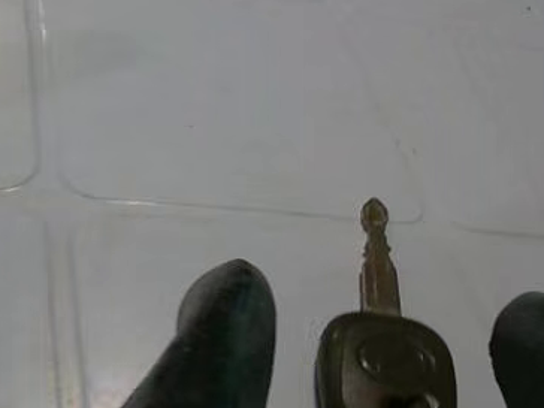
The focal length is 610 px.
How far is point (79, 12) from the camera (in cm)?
18.3
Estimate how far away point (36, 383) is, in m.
0.12
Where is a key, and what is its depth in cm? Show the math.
Position in the image: (381, 360)
Endpoints: (323, 331), (435, 331)
Size in pixels = 435 - 323 = 112 px
Real size ≈ 2.6 cm
Depth = focal length * real size / size in pixels = 610 * 2.6 / 112 = 14.2 cm
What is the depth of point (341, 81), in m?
0.20
